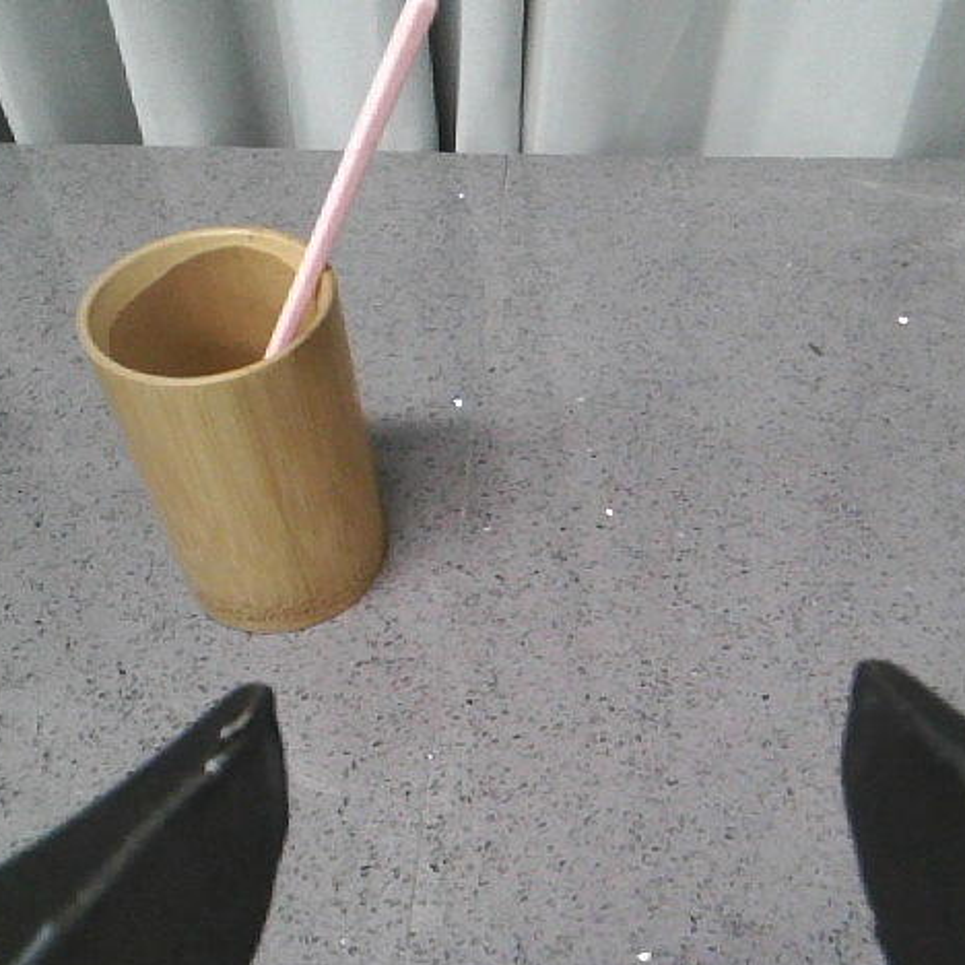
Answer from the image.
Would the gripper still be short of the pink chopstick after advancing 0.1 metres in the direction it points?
Yes.
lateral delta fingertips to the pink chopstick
Left: 0.070 metres.
